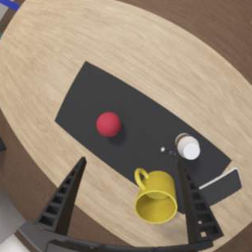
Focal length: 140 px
[request] left/right distance from the fingertips to the bottle
A) right: 9.4cm B) left: 9.4cm
[reply] A) right: 9.4cm
[request] How far does the hand need to go straight ahead to be even with the bolt?
A) 26.2cm B) 14.0cm C) 91.5cm D) 48.9cm
[reply] B) 14.0cm
[request] Would you say the ball is less than 7.1cm from the gripper's fingertips?
A) Yes B) No
[reply] B) No
[request] 5.7cm forward along the gripper axis — would that still leave it short of the bottle?
A) Yes B) No
[reply] A) Yes
[request] In the left-right direction, how far is the phone from the fingers?
A) left: 23.2cm B) right: 23.2cm
[reply] B) right: 23.2cm
[request] How far ahead of the fingertips, along the gripper's axis, is the mug?
A) 3.2cm B) 15.1cm C) 32.8cm D) 6.9cm
[reply] D) 6.9cm
[request] Along the approach axis only, how far from the fingertips to the phone?
A) 4.0cm B) 13.9cm C) 7.4cm
[reply] C) 7.4cm
[request] By how much, and which way, is the mug off to the side of the gripper?
A) right: 5.1cm B) left: 5.1cm
[reply] A) right: 5.1cm
